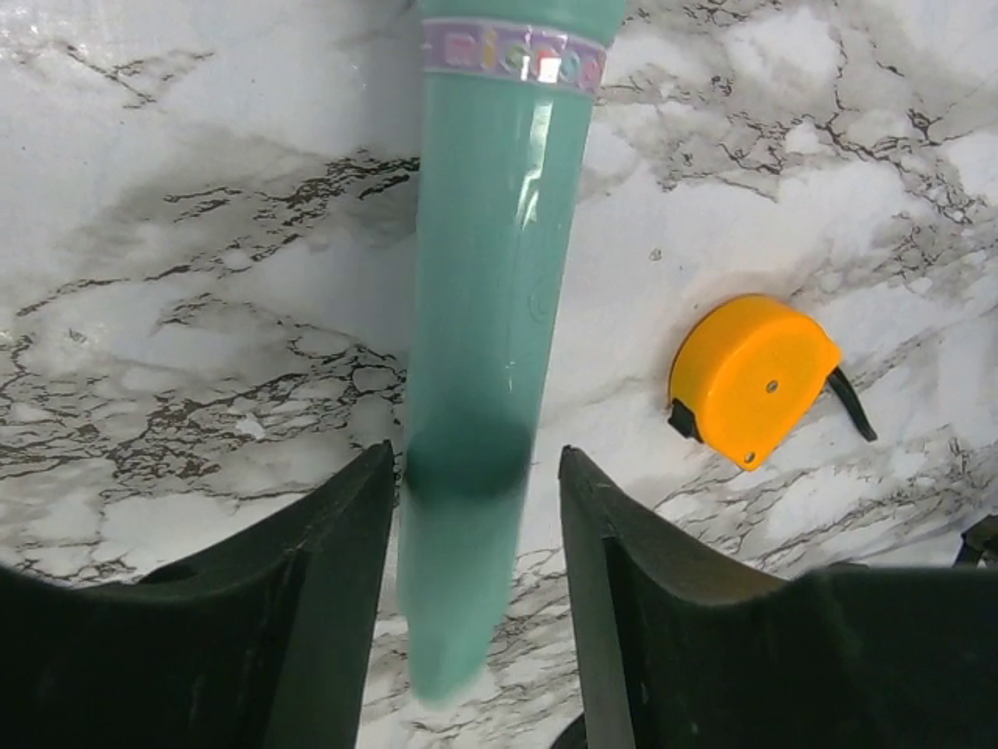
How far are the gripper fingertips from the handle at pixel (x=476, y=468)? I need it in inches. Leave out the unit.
0.5

